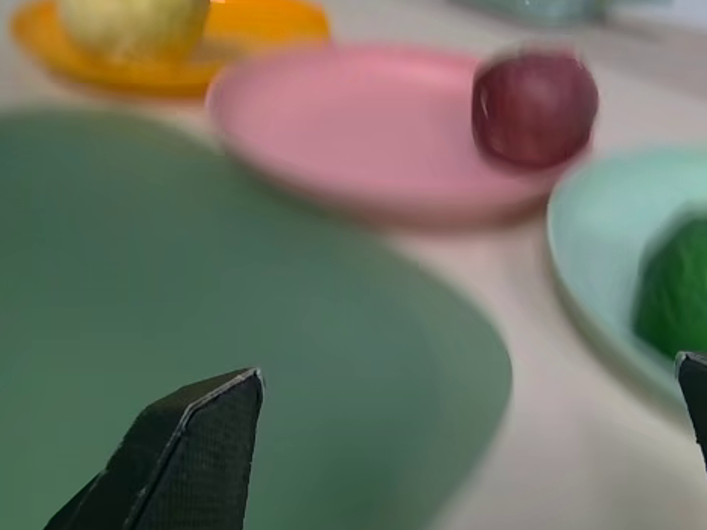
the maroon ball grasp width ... 6.1 centimetres
